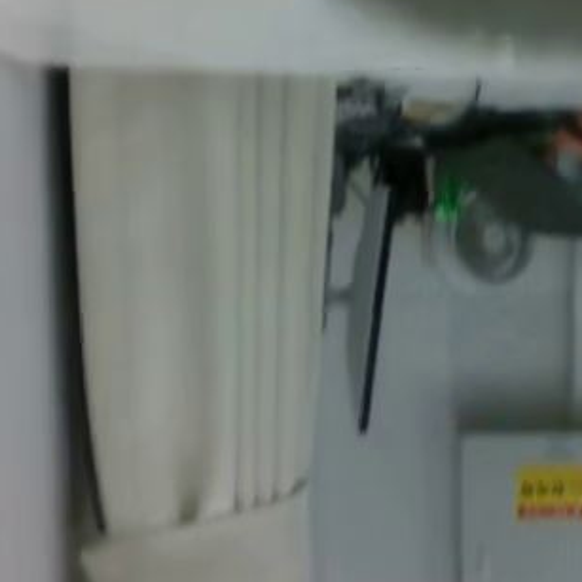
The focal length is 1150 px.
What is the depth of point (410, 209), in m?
2.43
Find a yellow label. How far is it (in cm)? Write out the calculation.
Location: (552, 491)
Edge pixels: (553, 465), (553, 518)
Apparent size = 518 - 465 = 53 px
True size ≈ 16.7 cm
Distance from the camera = focal length · true size / apparent size = 1150 · 16.7 / 53 = 362.4 cm
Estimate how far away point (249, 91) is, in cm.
81.5
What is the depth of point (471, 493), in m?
3.60
